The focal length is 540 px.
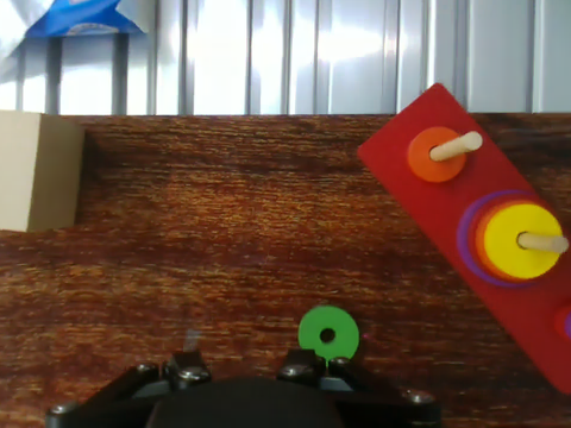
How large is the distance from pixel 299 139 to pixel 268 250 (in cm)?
6.7

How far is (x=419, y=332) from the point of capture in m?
0.31

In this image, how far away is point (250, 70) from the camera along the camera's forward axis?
0.31 meters

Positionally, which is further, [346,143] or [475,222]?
[346,143]

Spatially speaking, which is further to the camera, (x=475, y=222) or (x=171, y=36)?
(x=171, y=36)

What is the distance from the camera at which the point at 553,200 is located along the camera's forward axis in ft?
1.03

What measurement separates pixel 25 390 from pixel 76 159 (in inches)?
5.44

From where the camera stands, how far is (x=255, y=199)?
1.020 feet

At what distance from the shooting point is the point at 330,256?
31.2 cm

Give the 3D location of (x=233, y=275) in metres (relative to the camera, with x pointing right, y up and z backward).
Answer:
(-0.030, -0.036, -0.311)

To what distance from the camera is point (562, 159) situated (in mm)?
314

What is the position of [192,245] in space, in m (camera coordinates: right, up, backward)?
(-0.054, -0.018, -0.310)

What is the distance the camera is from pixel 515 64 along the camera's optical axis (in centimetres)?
31.5

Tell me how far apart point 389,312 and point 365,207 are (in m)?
0.06

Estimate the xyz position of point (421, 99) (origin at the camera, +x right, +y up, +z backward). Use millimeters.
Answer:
(75, 63, -300)

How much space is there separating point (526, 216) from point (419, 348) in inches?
3.77

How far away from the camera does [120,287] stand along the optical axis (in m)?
0.31

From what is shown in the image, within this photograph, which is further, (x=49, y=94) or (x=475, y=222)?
(x=49, y=94)

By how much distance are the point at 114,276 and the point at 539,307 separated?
238mm

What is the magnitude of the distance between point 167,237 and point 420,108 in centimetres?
16.0

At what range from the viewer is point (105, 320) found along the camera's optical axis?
1.013 ft
